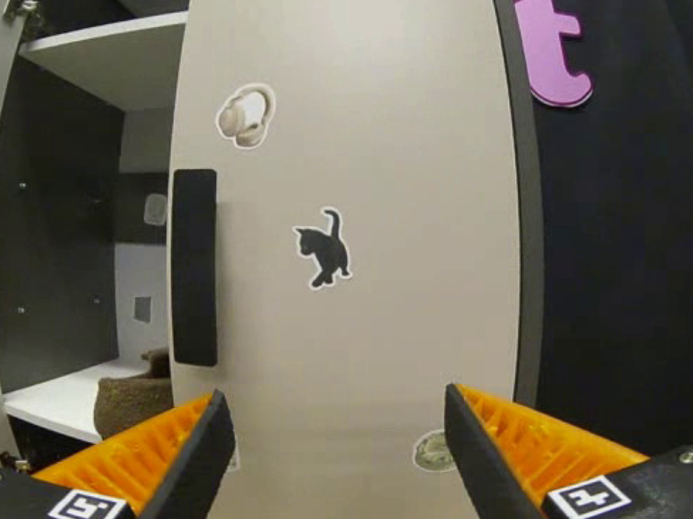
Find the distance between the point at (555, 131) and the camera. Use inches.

Depth: 28.6 in.

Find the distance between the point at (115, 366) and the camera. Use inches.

Depth: 24.5 in.

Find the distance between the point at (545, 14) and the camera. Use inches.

Depth: 27.9 in.

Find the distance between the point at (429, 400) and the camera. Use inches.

Depth: 12.5 in.

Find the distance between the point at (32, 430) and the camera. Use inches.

Depth: 17.4 in.

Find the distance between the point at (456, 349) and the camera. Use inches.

Depth: 12.4 in.

